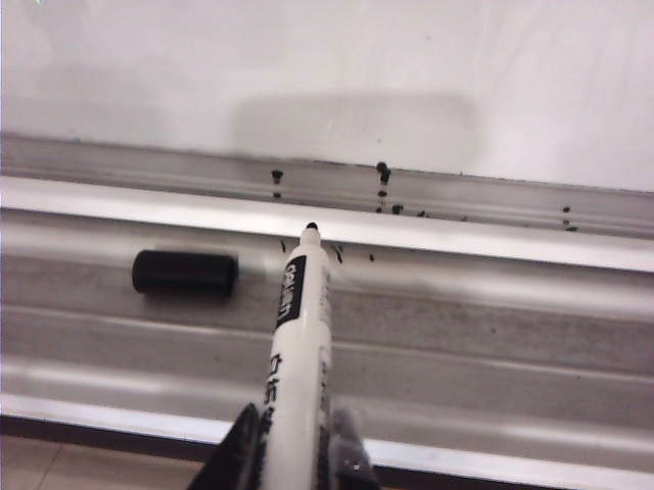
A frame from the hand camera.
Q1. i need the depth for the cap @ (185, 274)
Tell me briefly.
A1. Along the camera's viewing axis, the cap @ (185, 274) is 0.159 m out.

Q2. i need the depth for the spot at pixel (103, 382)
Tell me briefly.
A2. Along the camera's viewing axis, the spot at pixel (103, 382) is 0.135 m out.

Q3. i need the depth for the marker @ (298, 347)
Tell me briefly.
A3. Along the camera's viewing axis, the marker @ (298, 347) is 0.109 m out.

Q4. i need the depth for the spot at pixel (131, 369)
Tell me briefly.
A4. Along the camera's viewing axis, the spot at pixel (131, 369) is 0.137 m out.

